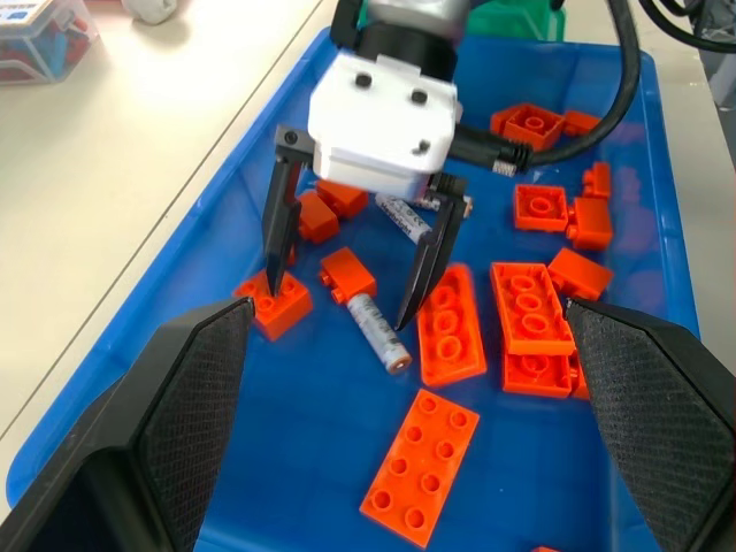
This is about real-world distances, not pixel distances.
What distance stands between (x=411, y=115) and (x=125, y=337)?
144 millimetres

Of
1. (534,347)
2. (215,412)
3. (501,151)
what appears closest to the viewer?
(215,412)

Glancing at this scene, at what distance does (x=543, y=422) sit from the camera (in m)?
0.21

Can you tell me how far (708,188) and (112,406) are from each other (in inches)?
14.24

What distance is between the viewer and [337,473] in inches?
7.90

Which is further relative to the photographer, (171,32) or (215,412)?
(171,32)

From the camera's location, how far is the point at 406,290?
225 mm

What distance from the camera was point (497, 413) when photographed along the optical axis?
0.21 m

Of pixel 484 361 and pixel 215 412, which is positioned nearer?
pixel 215 412

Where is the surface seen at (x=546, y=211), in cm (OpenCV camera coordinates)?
(10.5, -4.2, 26.4)

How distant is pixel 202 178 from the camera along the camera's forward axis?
327 mm

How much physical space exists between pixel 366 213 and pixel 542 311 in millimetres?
126

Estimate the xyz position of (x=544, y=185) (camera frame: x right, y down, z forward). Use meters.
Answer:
(0.115, -0.063, 0.294)

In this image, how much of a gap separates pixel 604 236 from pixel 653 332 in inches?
7.74

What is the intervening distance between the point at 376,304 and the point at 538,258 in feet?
0.32

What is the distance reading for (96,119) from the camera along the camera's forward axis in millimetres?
383

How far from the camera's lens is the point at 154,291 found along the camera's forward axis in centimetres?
19.6

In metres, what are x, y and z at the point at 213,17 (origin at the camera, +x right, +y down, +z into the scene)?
(-0.170, -0.289, 0.481)

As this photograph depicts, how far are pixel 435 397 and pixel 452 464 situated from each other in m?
0.03

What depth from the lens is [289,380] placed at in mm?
227

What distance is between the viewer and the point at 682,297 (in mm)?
171

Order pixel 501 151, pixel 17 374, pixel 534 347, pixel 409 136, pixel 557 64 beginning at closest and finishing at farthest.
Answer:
pixel 409 136
pixel 501 151
pixel 534 347
pixel 17 374
pixel 557 64

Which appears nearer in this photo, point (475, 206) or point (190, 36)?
point (475, 206)
